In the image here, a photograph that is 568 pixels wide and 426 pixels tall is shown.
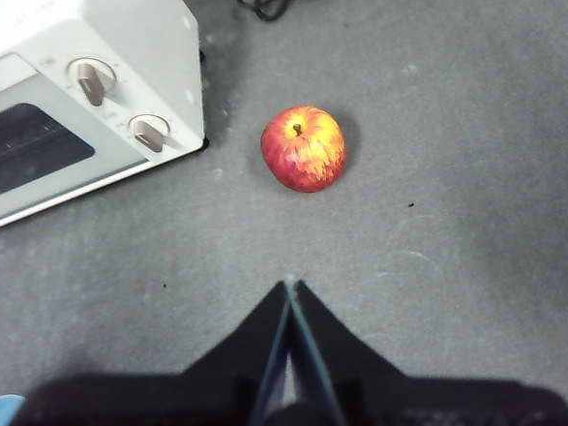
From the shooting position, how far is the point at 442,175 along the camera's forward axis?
375 mm

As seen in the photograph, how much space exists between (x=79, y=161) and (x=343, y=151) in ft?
0.91

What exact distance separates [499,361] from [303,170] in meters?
0.20

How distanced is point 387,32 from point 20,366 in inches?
20.60

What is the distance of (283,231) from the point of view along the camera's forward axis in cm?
41.3

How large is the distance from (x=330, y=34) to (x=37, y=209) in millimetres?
398

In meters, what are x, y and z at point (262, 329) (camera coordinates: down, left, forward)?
(0.026, 0.005, 0.097)

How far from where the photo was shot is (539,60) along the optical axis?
38.7 centimetres

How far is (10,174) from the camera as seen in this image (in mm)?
471

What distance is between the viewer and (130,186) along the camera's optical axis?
20.42 inches

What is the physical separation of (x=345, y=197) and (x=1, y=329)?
0.41 meters

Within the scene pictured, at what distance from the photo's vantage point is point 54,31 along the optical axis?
12.60 inches

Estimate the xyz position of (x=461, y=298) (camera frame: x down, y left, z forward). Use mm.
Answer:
(65, -133, 328)

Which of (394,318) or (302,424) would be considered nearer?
(302,424)

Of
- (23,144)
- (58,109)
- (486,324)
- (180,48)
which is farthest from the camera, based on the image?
(180,48)

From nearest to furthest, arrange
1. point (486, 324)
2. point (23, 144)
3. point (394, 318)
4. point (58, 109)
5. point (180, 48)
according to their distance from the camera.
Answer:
point (486, 324)
point (394, 318)
point (58, 109)
point (23, 144)
point (180, 48)

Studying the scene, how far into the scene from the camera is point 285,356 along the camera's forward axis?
11.7 centimetres

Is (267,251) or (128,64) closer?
(128,64)

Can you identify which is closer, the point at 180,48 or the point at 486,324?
the point at 486,324

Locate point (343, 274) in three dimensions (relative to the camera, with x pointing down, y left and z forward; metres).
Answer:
(0.052, -0.051, 0.371)

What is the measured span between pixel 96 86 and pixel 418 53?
0.31 metres

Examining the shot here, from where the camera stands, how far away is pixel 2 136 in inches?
16.54

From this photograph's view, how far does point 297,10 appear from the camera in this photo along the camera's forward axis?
0.54 meters
